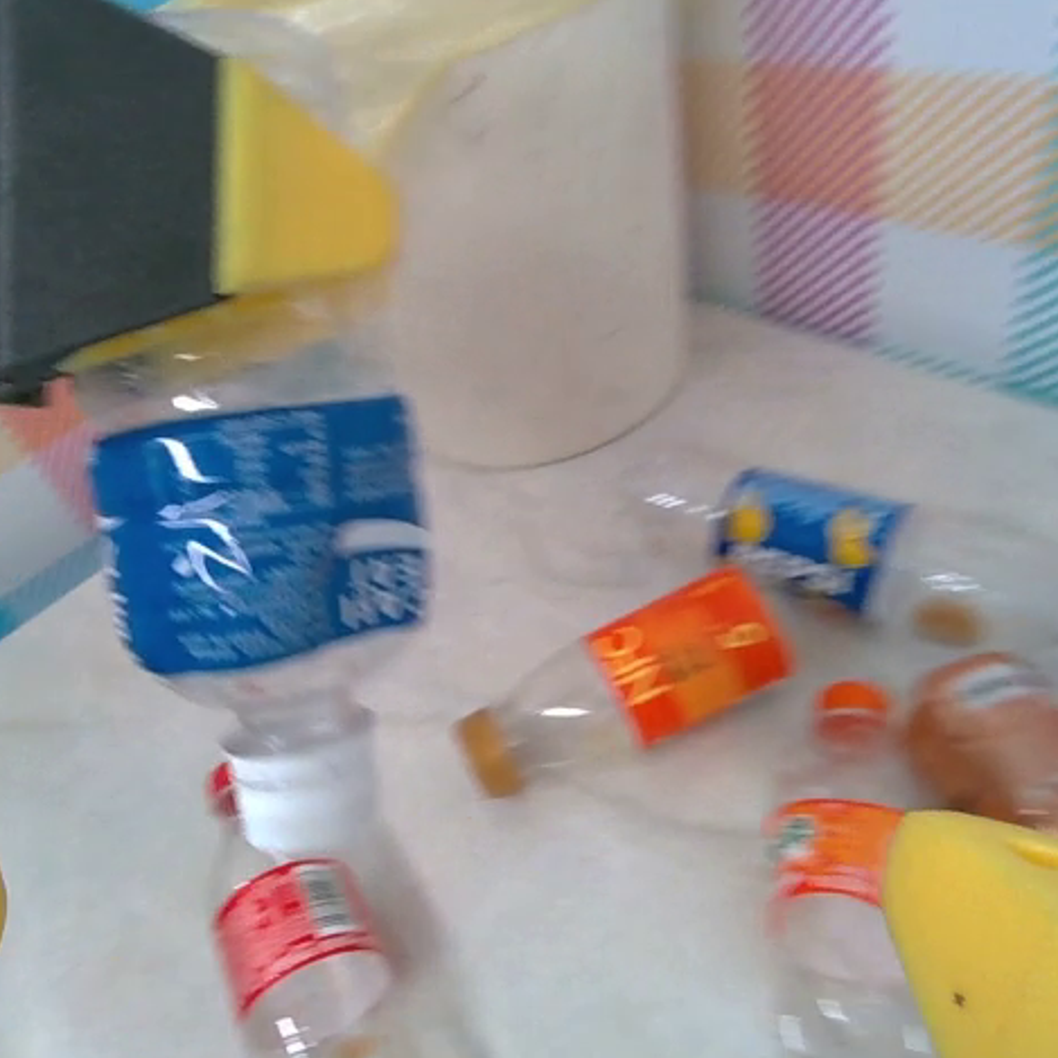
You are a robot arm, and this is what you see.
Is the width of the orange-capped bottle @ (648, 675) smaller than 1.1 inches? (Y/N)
N

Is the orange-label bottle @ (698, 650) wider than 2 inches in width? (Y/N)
Y

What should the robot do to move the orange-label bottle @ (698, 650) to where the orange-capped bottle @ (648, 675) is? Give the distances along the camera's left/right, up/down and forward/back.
Left: 0.8 inches; down: 0.4 inches; forward: 0.0 inches

